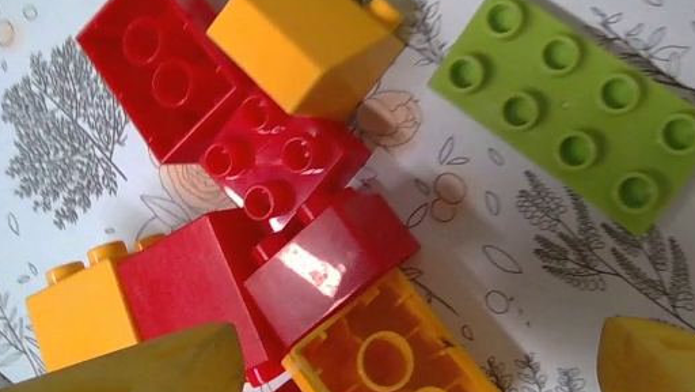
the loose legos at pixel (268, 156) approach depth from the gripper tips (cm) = 5
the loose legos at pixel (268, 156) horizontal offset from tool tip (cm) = 4 to the left
